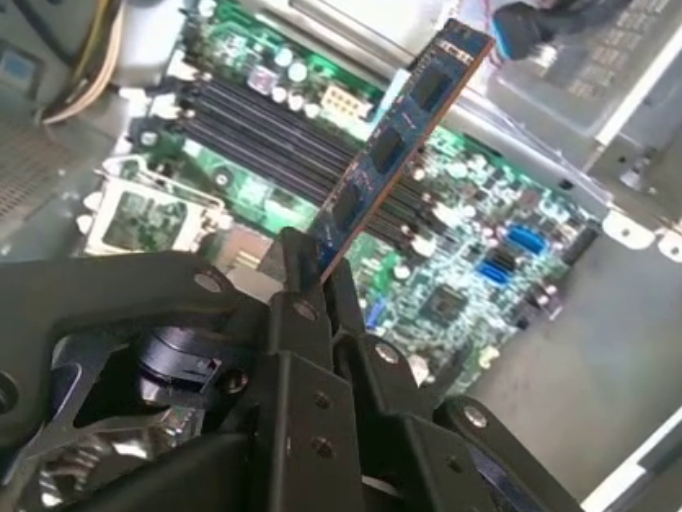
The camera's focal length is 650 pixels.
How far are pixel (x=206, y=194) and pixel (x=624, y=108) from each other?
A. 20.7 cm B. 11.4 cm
A
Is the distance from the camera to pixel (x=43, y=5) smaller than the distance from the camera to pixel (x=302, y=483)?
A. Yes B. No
B
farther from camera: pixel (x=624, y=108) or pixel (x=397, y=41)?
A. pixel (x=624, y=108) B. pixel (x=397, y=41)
B
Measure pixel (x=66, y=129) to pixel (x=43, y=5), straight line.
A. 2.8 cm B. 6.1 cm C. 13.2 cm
B
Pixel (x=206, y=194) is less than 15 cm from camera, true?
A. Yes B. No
B
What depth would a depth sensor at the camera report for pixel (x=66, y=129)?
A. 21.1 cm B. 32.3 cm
B
